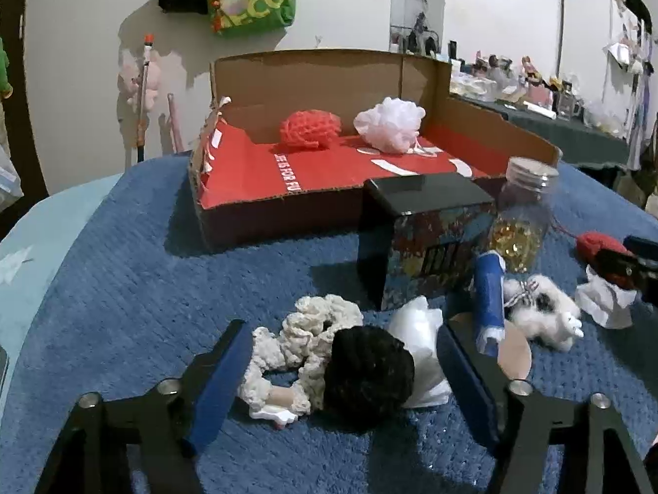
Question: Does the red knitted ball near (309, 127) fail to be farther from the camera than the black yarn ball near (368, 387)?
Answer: No

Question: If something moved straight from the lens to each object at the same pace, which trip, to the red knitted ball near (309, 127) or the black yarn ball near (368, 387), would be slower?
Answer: The red knitted ball

